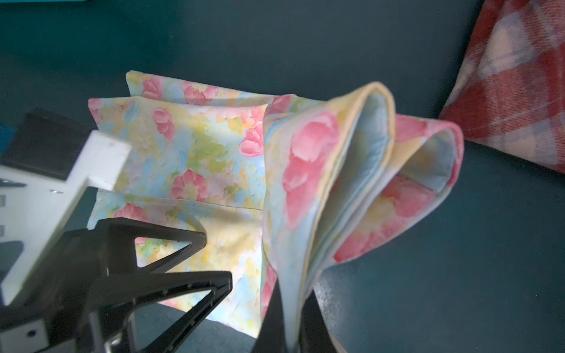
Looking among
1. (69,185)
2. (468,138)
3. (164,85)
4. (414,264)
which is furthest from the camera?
(164,85)

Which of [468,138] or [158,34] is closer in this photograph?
[468,138]

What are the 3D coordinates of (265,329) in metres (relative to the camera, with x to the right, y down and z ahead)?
(-0.005, 0.044, 0.064)

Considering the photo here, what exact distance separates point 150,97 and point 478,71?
344 mm

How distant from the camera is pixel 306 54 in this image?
0.228 meters

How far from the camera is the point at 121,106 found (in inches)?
9.60

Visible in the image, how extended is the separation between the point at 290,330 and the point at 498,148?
0.815 ft

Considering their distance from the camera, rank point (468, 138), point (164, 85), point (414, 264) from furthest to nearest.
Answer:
point (164, 85) > point (414, 264) > point (468, 138)

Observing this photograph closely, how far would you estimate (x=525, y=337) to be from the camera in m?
0.199

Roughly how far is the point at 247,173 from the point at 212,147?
0.050 meters

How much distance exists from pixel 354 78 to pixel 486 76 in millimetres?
115

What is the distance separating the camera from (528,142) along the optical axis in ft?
0.565

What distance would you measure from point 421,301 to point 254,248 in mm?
185

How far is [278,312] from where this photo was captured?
0.231 feet

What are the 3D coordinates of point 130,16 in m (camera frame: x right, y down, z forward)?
(-0.192, -0.190, 0.259)

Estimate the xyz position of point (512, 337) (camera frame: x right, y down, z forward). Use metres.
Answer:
(0.235, 0.155, 0.200)

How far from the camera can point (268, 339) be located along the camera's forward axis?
6.1cm

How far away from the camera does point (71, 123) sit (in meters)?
0.112

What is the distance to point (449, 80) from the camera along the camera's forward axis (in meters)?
0.207

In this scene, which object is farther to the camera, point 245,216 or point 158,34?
point 158,34

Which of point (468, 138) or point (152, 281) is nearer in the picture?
point (152, 281)

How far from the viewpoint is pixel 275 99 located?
0.725ft

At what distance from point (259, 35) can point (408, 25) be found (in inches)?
6.54
